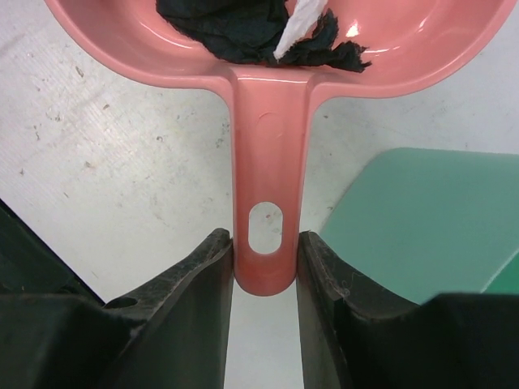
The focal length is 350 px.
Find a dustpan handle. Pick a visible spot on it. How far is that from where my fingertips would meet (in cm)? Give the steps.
Where the fingertips would meet: pixel (264, 237), depth ≈ 14.9 cm
Dustpan handle: pixel (270, 109), depth ≈ 11.4 cm
Forward = object depth - fingertip depth = 11.4 - 14.9 = -3.5 cm
Right of the fingertips ≈ 0.3 cm
Down from the fingertips ≈ -4.6 cm
Total distance = √(forward² + right² + down²) = √((-3.5)² + 0.3² + (-4.6)²) = 5.8 cm
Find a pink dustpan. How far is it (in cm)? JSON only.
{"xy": [423, 36], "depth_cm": 12.1}
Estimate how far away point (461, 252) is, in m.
0.18
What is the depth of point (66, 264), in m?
0.40
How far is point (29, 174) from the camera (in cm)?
37.6
